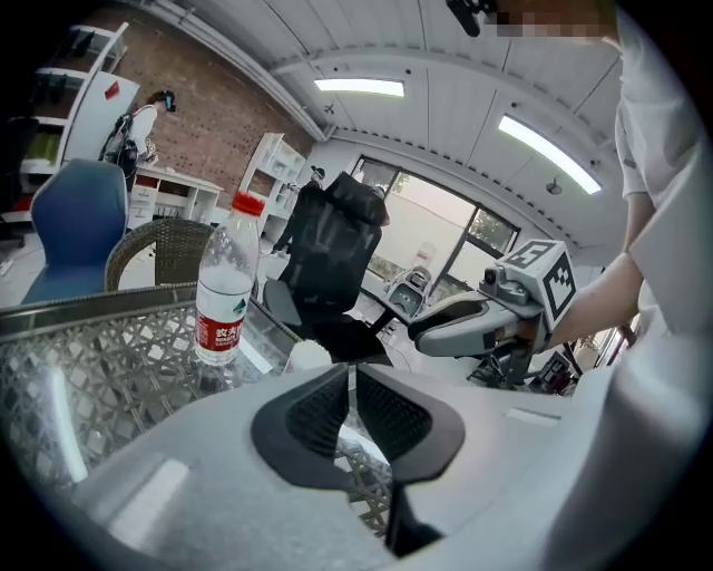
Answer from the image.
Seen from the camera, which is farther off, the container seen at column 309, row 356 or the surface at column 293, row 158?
surface at column 293, row 158

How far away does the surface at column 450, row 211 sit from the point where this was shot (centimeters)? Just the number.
278.5

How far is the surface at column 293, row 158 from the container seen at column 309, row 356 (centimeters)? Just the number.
389.7

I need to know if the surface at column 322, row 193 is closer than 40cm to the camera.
no

